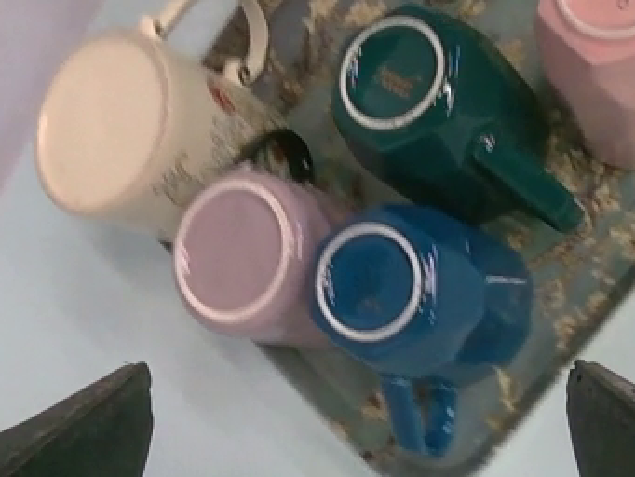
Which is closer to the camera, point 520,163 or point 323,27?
point 520,163

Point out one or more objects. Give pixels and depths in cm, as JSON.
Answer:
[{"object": "upside-down blue mug", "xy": [418, 297], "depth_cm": 27.9}]

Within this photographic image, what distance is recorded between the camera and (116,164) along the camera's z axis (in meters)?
0.379

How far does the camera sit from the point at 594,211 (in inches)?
14.19

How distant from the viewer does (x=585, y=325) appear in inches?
13.86

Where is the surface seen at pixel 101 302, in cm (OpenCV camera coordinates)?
(-15.2, 4.6, 52.4)

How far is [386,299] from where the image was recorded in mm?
286

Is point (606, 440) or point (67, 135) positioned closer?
point (606, 440)

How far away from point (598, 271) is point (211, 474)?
26.4 cm

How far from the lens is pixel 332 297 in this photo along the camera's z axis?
0.975 ft

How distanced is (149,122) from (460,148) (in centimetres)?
15.8

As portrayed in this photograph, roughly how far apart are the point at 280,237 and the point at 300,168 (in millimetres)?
92

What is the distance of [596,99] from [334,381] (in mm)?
215

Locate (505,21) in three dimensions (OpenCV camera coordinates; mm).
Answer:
(104, -119, 404)

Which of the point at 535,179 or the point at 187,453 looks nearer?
the point at 535,179

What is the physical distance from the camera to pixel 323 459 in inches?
16.31

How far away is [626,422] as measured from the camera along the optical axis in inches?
4.39

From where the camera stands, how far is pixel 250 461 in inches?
17.28
